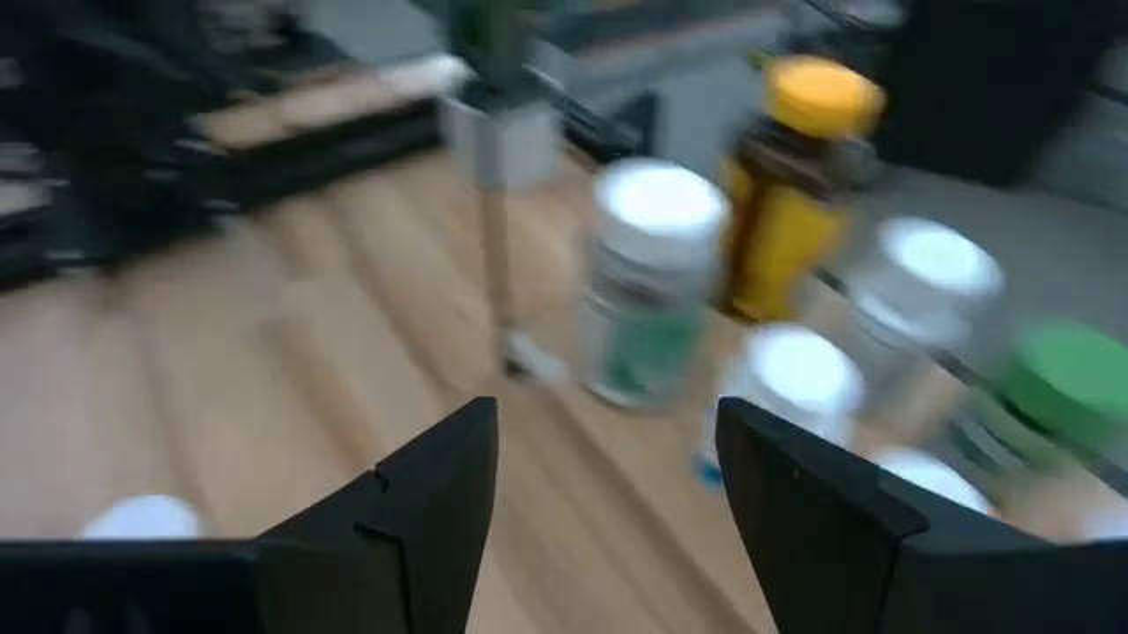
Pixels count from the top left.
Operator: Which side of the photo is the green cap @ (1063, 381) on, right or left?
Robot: Right
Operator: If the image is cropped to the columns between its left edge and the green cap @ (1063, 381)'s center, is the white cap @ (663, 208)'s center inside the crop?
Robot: Yes
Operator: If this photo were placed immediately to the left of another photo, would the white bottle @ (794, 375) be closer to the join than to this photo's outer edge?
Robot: Yes
